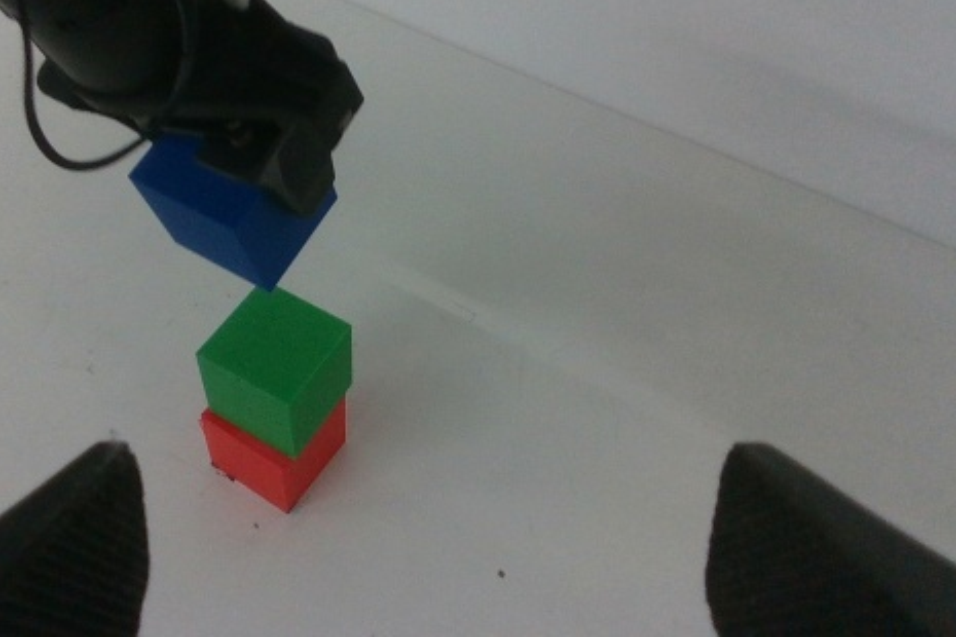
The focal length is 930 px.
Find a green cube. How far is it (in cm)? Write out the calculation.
Position in the image: (276, 356)
Edges: (239, 425), (311, 306)
Size in the image = sqrt((311 - 239)**2 + (425 - 306)**2) = 139 px
True size ~ 6.5 cm
Depth = focal length * true size / size in the image = 930 * 6.5 / 139 = 43.5 cm
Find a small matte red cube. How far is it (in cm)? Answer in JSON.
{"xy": [280, 475], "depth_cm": 43.7}
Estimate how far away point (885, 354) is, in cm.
54.7
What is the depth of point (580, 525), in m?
0.467
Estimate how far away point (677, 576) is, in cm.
45.3
